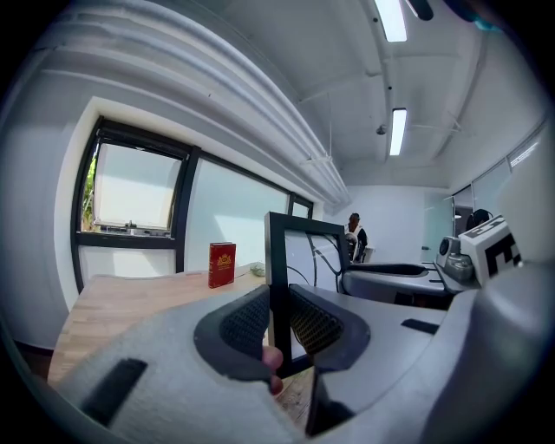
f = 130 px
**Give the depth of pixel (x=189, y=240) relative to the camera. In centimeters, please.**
113.0 centimeters

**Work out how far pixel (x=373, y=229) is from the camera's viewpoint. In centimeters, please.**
287.7 centimeters

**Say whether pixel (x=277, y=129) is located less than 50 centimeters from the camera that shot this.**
no

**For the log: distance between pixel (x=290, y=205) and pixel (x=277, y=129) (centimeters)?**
140.6 centimeters

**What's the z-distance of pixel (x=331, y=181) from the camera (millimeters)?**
2094 millimeters

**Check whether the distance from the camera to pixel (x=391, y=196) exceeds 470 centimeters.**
no

